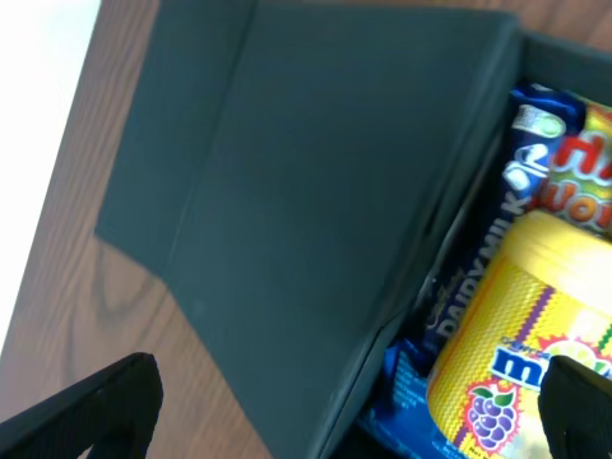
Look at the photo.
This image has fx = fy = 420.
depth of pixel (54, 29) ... 0.316 m
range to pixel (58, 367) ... 0.368 m
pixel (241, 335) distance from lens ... 0.221 m
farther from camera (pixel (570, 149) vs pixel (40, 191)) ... pixel (40, 191)
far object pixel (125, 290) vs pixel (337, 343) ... pixel (125, 290)
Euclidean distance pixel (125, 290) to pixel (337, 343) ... 0.218 m
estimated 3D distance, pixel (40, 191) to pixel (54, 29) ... 0.129 m
